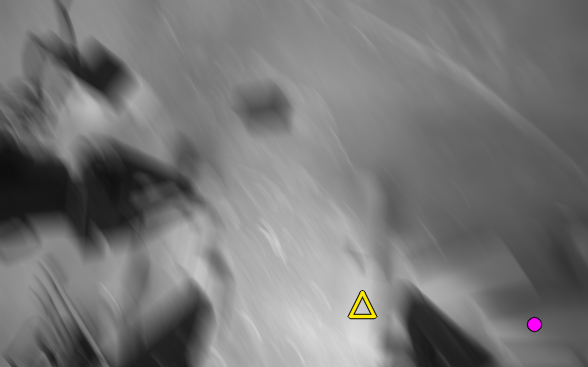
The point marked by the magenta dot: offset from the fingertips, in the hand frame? 12.8 centimeters right; 2.7 centimeters down; 0.8 centimeters forward
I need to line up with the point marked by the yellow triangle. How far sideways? 4.9 centimeters right
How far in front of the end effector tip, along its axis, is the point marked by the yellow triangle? approx. 4.5 centimeters
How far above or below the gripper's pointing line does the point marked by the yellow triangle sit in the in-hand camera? 6.5 centimeters down
